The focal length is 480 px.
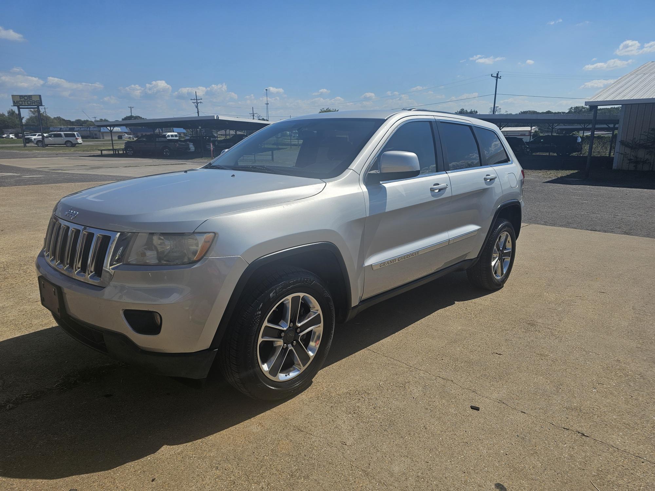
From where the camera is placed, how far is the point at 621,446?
264 cm

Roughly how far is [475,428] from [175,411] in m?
1.78

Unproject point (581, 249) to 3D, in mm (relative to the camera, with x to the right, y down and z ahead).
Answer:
(3808, 66, 7230)

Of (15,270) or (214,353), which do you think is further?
(15,270)

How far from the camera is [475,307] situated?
476 cm

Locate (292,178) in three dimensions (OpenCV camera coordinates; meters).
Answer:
(-0.24, -0.46, 3.31)

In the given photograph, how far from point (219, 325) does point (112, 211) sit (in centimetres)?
86

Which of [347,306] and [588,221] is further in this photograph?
[588,221]

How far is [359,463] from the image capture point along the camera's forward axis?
2479mm

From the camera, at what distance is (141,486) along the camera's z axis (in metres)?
2.29

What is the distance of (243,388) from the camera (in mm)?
2775

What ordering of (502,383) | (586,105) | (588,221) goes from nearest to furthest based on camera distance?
(502,383)
(588,221)
(586,105)

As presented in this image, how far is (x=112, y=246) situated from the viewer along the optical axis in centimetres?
254

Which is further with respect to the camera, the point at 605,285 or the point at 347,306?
the point at 605,285

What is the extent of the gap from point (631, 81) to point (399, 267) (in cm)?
2516

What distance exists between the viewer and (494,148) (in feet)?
17.0

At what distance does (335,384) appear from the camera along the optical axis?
10.7ft

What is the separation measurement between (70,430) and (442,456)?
6.73 ft

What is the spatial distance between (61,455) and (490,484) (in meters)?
2.17

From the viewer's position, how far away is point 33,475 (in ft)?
7.68

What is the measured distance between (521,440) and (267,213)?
190 cm

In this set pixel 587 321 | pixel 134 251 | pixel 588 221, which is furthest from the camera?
pixel 588 221

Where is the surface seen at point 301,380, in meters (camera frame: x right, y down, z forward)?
(-0.16, 0.86, 3.06)
